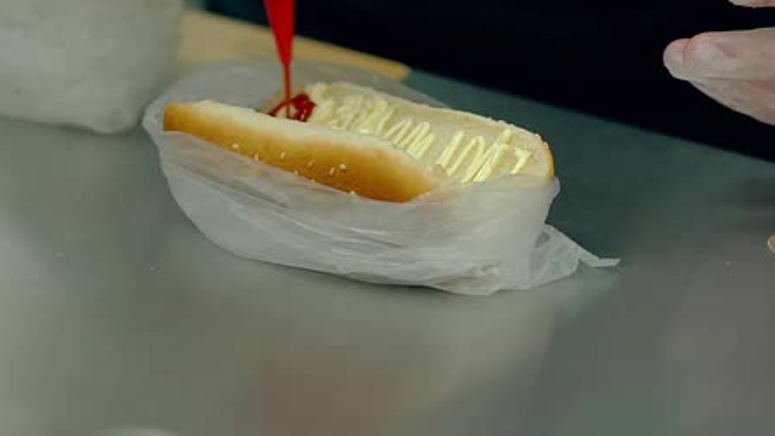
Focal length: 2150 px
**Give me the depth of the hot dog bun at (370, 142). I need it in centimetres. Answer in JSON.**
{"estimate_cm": 79}

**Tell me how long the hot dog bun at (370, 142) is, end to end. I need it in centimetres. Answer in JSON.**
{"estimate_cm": 15}

